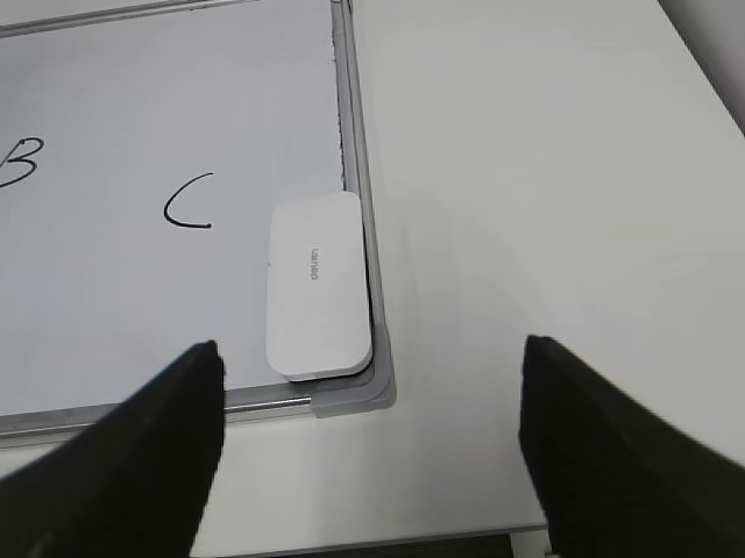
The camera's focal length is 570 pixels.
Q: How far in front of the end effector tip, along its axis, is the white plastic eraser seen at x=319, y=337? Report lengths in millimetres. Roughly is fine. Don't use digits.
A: One hundred seventy-seven millimetres.
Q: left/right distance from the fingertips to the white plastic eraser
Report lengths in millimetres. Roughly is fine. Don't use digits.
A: Left: twenty-six millimetres.
